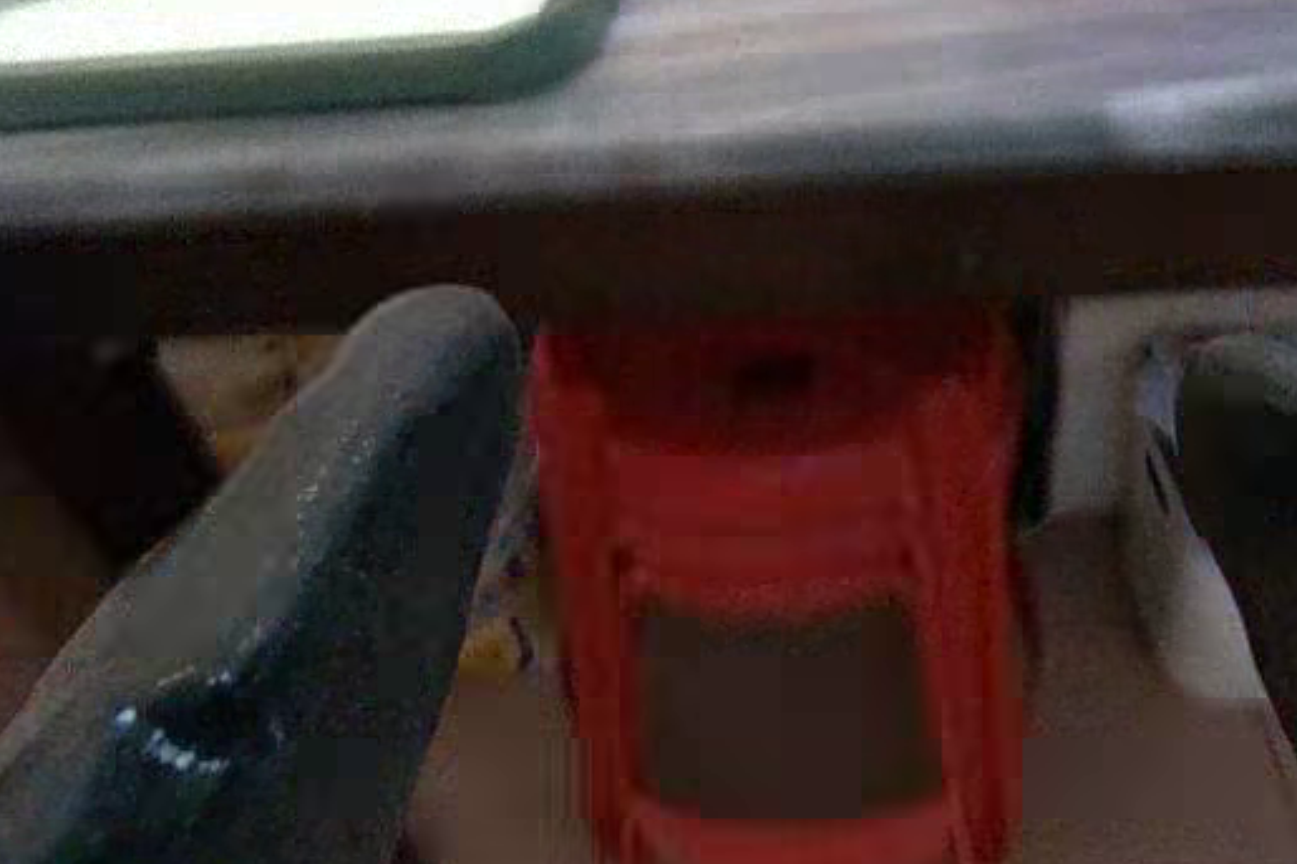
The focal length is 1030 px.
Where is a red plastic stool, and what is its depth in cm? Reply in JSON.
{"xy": [776, 472], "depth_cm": 55.3}
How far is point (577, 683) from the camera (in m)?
0.72
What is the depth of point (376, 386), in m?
0.08
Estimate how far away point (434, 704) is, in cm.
7.9
